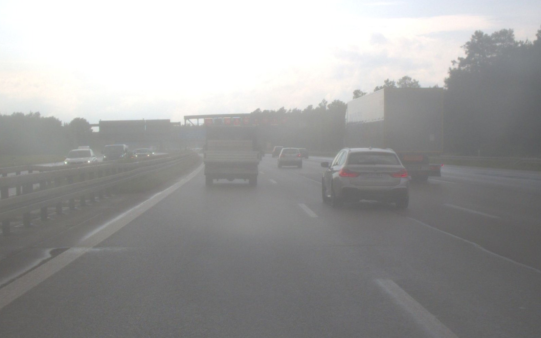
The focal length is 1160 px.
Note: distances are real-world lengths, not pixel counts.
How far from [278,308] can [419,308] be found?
4.32ft

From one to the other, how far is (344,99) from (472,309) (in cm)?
3793

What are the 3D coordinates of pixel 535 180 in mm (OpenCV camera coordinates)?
(10850, 479, 47805)

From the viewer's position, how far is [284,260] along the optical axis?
15316 millimetres

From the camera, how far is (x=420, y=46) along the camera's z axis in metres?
48.3

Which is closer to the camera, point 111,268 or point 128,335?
point 128,335

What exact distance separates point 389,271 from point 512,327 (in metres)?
4.49

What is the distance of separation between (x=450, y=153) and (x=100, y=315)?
39.2 meters

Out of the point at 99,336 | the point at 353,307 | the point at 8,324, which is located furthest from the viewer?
the point at 353,307

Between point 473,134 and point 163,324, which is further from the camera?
point 473,134

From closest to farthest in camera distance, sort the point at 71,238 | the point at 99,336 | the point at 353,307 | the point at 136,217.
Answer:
the point at 99,336, the point at 353,307, the point at 71,238, the point at 136,217

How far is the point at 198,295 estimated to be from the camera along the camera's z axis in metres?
11.9

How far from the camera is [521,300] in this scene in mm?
11589

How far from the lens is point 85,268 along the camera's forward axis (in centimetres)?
1450

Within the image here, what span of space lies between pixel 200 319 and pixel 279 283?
9.40 feet

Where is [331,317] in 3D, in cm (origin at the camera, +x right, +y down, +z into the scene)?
(54, 130, 1026)

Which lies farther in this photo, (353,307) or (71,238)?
(71,238)

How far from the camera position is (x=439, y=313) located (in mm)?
10443

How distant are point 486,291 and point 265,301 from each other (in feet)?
8.75

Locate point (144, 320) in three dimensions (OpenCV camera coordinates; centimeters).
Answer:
(-111, 133, 1022)

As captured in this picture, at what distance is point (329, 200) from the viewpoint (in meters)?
26.3

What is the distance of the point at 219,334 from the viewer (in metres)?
9.46

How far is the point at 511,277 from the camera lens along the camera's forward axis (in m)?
13.5
